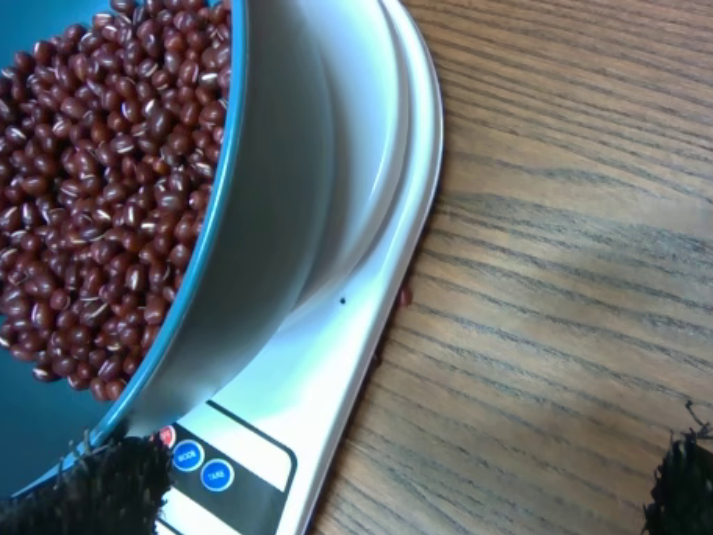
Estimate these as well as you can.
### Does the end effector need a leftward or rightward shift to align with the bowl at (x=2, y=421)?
left

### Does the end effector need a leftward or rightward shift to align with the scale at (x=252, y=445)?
left

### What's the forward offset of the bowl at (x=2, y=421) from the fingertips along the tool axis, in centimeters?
Something like 3.5 centimeters.

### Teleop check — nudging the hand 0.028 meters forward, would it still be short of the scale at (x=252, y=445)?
yes

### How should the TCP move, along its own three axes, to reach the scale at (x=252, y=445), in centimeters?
It's 5.6 centimeters to the left, 5.1 centimeters down and 6.0 centimeters forward in the gripper's frame.

